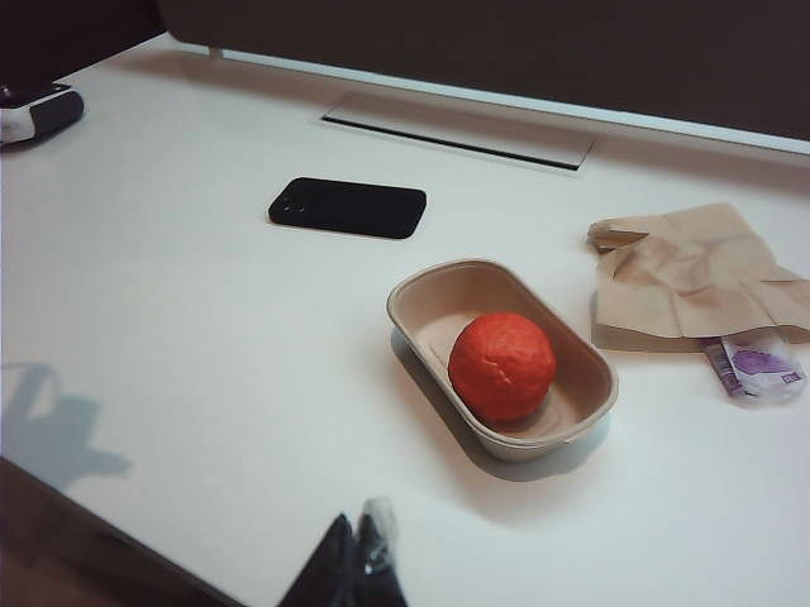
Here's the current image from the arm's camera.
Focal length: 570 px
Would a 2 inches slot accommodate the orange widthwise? No
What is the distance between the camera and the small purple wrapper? Approx. 17.3 inches
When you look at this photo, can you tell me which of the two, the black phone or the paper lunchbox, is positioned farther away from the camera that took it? The black phone
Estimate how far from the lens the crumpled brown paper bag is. Approx. 19.4 inches
